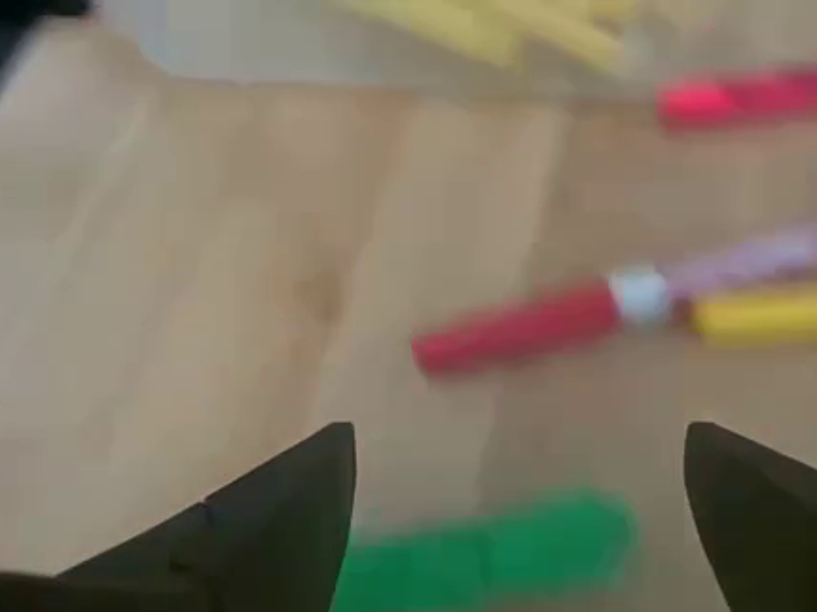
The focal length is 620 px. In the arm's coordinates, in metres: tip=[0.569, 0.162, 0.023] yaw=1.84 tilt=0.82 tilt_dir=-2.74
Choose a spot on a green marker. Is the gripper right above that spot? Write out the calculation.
Green marker: pixel (482, 558)
Where the gripper would land: (532, 476)
Error right in the picture ≈ -0.009 m
Error up in the picture ≈ -0.017 m
Picture right, in the arm's axes = (cos(yaw), sin(yaw)) = (cos(1.84), sin(1.84)) = (-0.266, 0.964)
Picture up, in the arm's axes = (-sin(yaw), cos(yaw)) = (-0.964, -0.266)
Move = error right * picture right + error up * picture up = -0.009 * (-0.266, 0.964) + (-0.017) * (-0.964, -0.266) = (0.019, -0.004) m
Goal = tip + move = (0.569, 0.162) + (0.019, -0.004) = (0.588, 0.158) m
Length of the move = sqrt(0.019^2 + (-0.004)^2) = 0.019 m
Lined up (within 0.02 m)? 0.019 < 0.02, so yes
